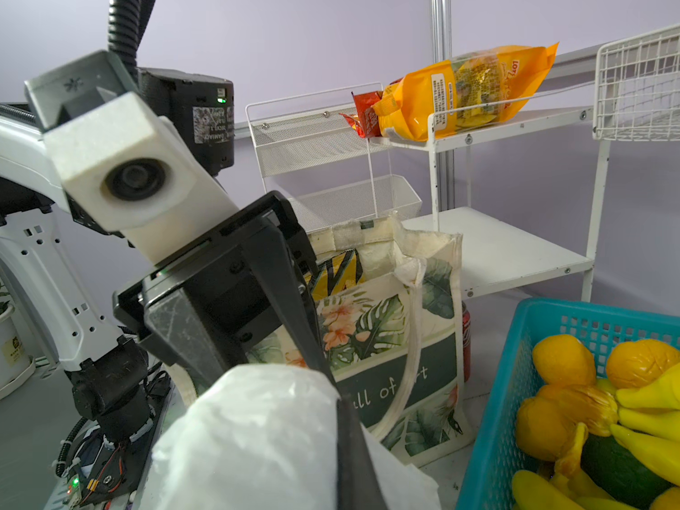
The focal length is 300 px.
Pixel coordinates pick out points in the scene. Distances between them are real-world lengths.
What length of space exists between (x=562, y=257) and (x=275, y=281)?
41.7 cm

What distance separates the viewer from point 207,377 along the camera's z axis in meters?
0.125

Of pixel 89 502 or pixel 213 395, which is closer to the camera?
pixel 213 395

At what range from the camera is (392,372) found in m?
0.326

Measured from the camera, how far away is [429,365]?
34.0cm

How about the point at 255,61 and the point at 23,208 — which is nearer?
the point at 23,208

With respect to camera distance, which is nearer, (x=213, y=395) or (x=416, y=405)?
(x=213, y=395)

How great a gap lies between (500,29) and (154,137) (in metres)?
0.704

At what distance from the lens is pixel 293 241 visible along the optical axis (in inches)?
7.54

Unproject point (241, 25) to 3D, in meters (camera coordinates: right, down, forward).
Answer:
(-0.207, -0.448, 0.614)

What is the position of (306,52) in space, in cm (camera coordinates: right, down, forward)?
(-7.4, -42.1, 66.0)

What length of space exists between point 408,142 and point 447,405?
12.08 inches

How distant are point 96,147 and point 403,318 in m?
0.287

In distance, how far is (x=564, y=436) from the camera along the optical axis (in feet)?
0.966

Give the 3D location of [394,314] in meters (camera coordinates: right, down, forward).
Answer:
(0.055, 0.057, 0.314)

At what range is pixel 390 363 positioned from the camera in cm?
32.5

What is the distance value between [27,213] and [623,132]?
66.6cm

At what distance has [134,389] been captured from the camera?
0.449m

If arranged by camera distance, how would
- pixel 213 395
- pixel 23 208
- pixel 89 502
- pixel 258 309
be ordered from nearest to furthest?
pixel 213 395
pixel 258 309
pixel 23 208
pixel 89 502

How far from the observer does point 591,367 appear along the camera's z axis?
0.378m

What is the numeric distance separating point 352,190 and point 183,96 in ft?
1.921

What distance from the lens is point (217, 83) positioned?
18.1 centimetres

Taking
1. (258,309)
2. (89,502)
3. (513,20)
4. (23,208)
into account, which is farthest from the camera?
(513,20)
